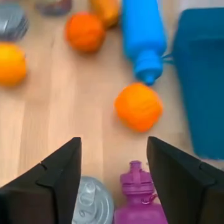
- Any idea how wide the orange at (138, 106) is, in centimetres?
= 7.0
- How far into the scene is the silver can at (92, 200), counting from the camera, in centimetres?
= 28.7
